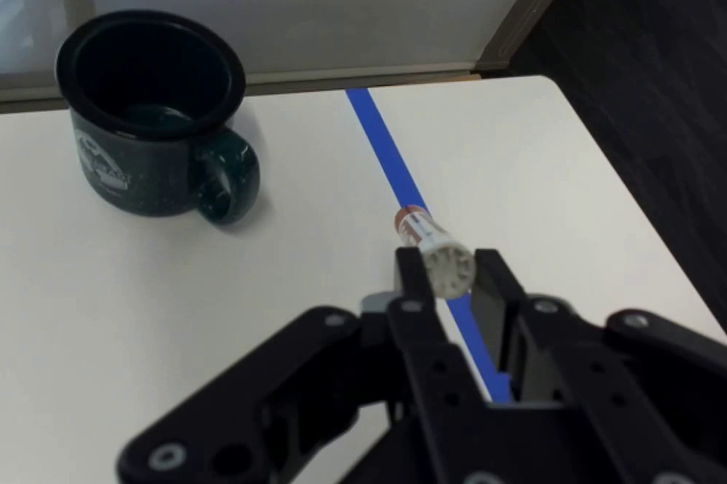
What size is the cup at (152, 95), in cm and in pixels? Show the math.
True size ~ 12.7 cm
Edges: (139, 10), (172, 214)
Apparent size = sqrt((172 - 139)**2 + (214 - 10)**2) = 207 px
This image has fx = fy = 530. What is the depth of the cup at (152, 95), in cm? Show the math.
Distance = focal length * true size / apparent size = 530 * 12.7 / 207 = 32.5 cm
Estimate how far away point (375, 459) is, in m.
0.084
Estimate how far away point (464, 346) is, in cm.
38.8
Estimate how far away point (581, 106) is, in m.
1.923
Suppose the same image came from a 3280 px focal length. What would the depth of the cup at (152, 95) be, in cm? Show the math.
Distance = focal length * true size / apparent size = 3280 * 12.7 / 207 = 201.2 cm
